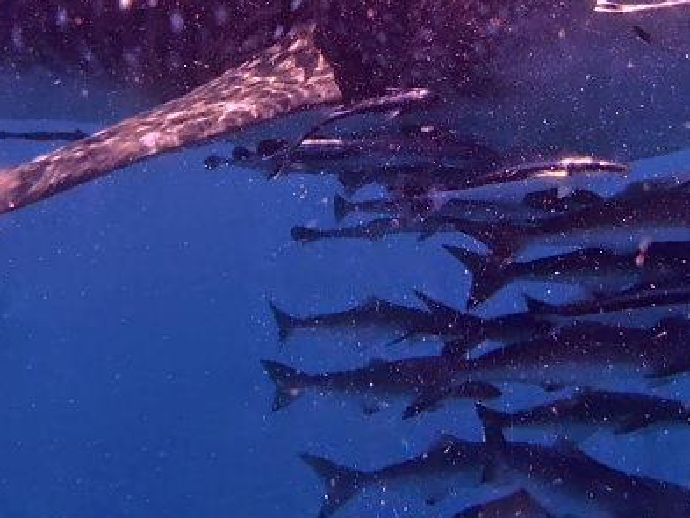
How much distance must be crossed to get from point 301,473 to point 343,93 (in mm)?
20120

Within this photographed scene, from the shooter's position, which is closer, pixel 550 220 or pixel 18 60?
pixel 550 220

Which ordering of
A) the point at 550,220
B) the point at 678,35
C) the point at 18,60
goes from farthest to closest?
the point at 18,60 → the point at 550,220 → the point at 678,35

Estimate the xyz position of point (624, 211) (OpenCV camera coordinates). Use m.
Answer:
(1.30, -0.22, 4.70)

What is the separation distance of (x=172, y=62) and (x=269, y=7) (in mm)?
715

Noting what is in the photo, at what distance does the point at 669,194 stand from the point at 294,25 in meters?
1.94

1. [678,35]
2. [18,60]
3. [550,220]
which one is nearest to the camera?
[678,35]

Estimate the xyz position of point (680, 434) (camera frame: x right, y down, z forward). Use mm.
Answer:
(6405, 3315, 19748)

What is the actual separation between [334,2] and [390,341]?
3.03 m

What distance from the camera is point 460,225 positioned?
4.71 m

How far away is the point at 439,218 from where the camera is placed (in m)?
4.65

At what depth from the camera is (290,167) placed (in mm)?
4590

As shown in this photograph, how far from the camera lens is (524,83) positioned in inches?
162

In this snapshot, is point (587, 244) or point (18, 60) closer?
point (587, 244)

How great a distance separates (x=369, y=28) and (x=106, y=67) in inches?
72.8

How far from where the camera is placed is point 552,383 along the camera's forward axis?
572 centimetres

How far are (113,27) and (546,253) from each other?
2590 mm

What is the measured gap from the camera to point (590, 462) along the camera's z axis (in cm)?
649

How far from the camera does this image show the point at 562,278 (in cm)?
497

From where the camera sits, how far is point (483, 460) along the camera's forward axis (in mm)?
6596

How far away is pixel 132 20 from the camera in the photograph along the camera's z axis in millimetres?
5411

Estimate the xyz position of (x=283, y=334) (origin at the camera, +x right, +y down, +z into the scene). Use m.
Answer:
(-0.49, 0.61, 8.78)

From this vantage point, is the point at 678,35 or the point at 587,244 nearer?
the point at 678,35
